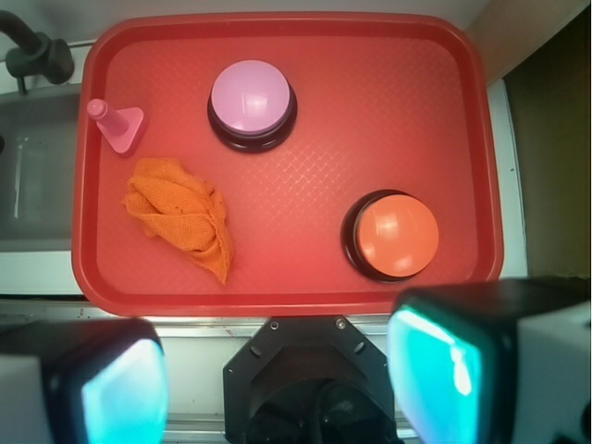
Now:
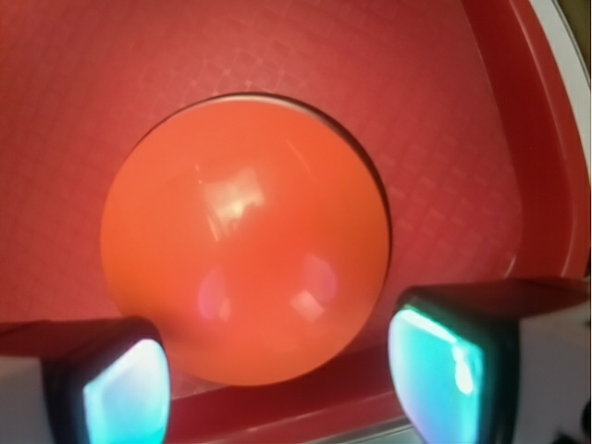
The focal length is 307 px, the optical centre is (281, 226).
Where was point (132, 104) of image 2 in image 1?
[347, 182]
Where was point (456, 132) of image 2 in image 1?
[454, 224]
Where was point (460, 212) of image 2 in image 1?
[450, 252]
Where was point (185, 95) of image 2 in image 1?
[366, 184]
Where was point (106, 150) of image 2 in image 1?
[333, 194]
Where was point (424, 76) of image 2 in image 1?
[447, 201]
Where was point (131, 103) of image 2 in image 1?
[347, 181]
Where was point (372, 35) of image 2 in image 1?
[433, 183]
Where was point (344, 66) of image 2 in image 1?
[421, 190]
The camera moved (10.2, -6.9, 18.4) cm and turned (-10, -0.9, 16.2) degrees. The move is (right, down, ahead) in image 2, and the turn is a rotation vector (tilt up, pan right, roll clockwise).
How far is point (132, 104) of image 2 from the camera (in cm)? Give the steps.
Same point in image 1: (347, 182)
Lens distortion: small
With the camera's turn undone = (347, 182) rotated by (10, 0.9, -16.2) degrees = (332, 107)
Parallax in x = 332 − 132 = 200 px
Pixels from centre = 332 − 281 = 51 px
Depth = (focal length × move right − pixels from centre × move ahead) ÷ parallax = (307 × 10.2 − 51 × 18.4) ÷ 200 = (3131.4 − 938.4) ÷ 200 = 2193 ÷ 200 = 11.0 cm
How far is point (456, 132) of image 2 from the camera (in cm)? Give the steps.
Same point in image 1: (454, 224)
Lens distortion: too large to triangulate
Estimated depth ≈ 10.9 cm
